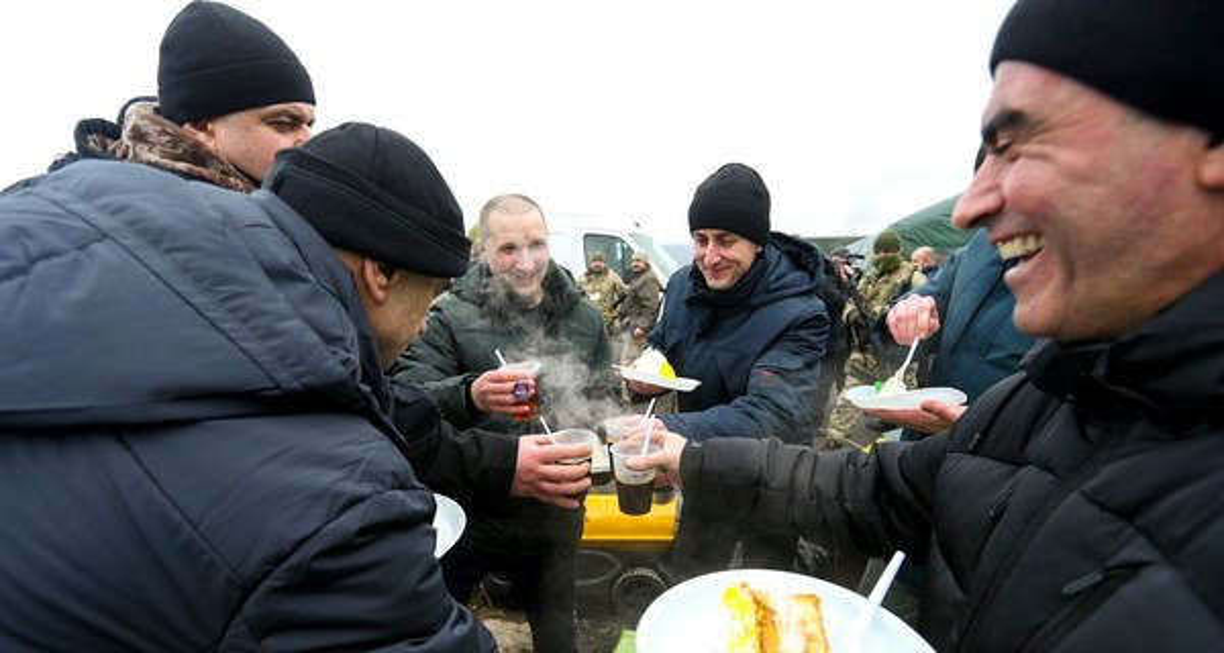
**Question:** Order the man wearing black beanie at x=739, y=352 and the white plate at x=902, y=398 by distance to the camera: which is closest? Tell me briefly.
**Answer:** the white plate

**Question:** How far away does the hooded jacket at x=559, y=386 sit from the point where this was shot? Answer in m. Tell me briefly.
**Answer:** That's 1.74 m.

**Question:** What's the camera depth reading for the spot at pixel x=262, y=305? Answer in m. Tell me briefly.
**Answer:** About 0.70 m.

